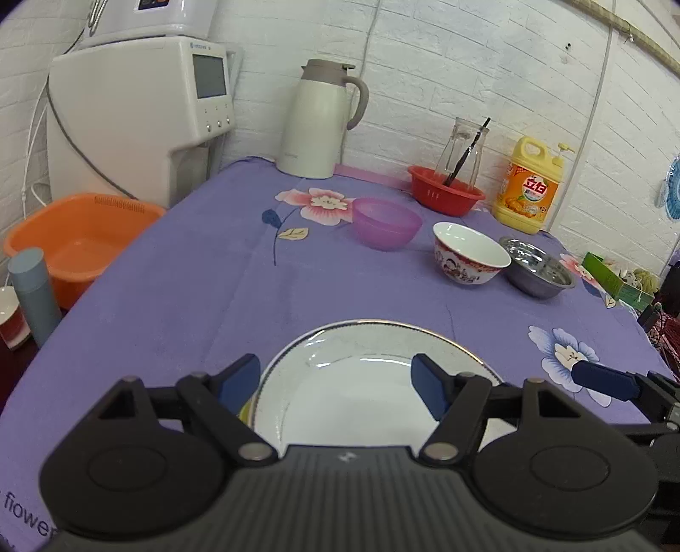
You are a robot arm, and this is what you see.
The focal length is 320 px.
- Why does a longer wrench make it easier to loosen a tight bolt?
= A longer handle gives more leverage, so the same push produces more turning force.
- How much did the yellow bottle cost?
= Can't tell from the photo
- What depth would a depth sensor at the camera report for the spot at (523,131)? Use centimetres. Number only.
= 68.1
- Using depth, how far is the spot at (523,131) from the purple flowered cloth located at (204,289)? Use centimetres. Number only.
= 82.8
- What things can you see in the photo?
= Plate, bowls, basin, jug, glass pitcher, yellow bottle, white machine, tablecloth, robot gripper
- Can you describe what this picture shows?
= A black robot gripper is in front of a large white plate on a table with a purple flowered cloth, with bowls, a jug and a yellow bottle further back against a white brick wall.
